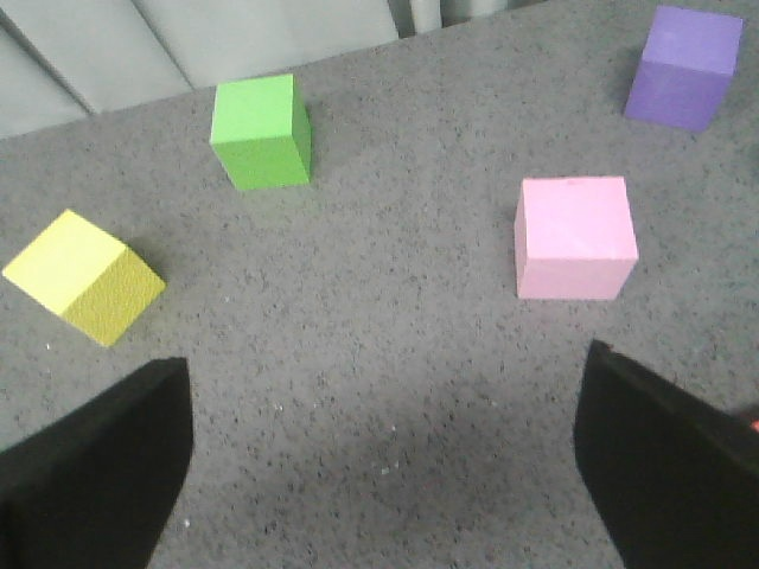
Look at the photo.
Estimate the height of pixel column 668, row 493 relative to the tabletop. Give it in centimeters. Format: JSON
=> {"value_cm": 27.8}
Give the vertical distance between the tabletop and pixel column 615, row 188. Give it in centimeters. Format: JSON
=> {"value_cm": 6.0}
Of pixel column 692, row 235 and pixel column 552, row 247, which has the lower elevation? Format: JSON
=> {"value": "pixel column 692, row 235"}
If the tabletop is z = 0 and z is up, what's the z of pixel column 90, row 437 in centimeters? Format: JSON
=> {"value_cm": 29.6}
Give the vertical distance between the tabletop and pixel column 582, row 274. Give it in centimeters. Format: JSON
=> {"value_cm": 4.0}
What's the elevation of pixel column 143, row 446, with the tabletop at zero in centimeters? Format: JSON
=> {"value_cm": 28.4}
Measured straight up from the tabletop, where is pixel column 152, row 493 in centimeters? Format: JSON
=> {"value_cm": 27.7}
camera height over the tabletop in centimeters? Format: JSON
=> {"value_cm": 36.7}
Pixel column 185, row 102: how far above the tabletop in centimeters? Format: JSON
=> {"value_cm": 0.0}
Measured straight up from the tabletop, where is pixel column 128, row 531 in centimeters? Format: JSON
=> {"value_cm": 28.2}
